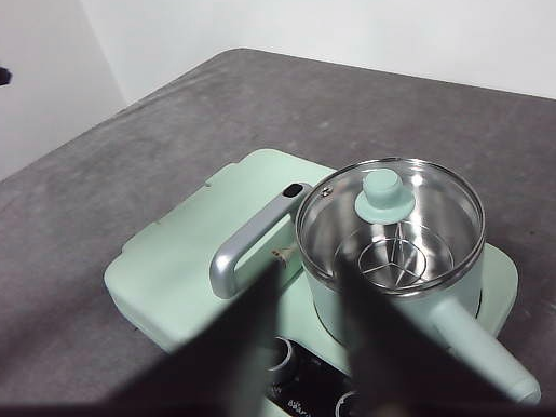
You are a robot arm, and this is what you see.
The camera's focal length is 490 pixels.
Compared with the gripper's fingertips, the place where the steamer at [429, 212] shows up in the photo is higher.
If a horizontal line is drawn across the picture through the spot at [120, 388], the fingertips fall above it.
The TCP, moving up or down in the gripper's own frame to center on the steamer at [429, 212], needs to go 0.131 m down.
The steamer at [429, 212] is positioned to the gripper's right.
